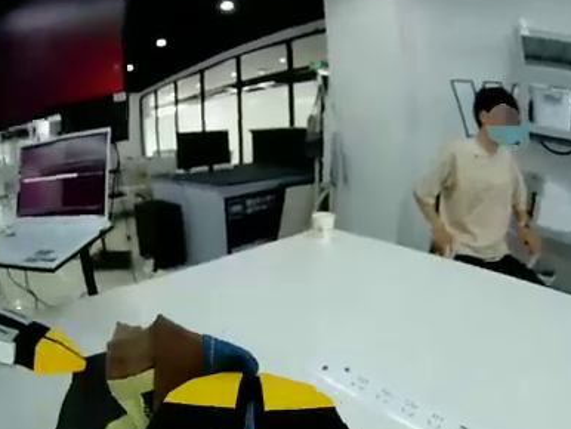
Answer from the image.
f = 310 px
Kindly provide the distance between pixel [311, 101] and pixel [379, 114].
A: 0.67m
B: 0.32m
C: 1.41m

C

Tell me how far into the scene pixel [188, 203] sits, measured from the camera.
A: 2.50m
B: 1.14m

A

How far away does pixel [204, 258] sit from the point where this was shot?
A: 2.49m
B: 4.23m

A

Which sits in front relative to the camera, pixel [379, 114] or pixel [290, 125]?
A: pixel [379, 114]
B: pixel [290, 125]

A

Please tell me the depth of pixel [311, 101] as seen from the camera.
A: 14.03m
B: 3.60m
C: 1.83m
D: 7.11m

B

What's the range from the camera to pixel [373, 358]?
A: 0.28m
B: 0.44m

B

